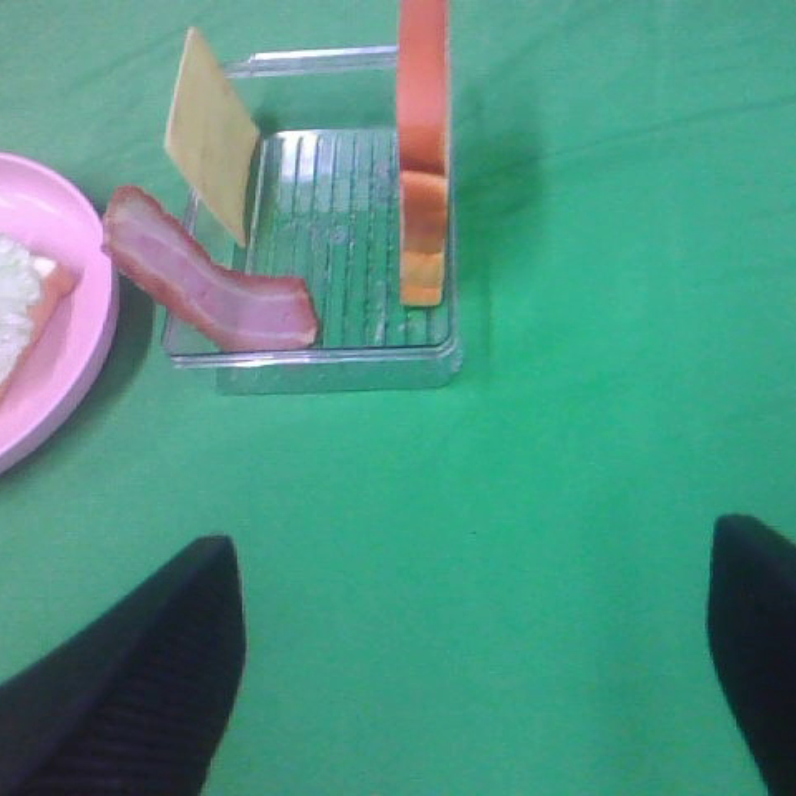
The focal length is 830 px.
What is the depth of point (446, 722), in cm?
33.2
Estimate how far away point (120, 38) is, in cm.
52.0
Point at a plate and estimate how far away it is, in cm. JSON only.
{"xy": [0, 191], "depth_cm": 46.3}
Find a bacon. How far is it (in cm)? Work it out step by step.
Pixel: (242, 310)
Edges: (105, 226), (312, 342)
Size in pixels = √((312 - 105)² + (342 - 226)²) = 237 px
Real size ≈ 10.8 cm
Distance from the camera = focal length × real size / size in pixels = 830 × 10.8 / 237 = 37.8 cm
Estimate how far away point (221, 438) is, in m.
0.394
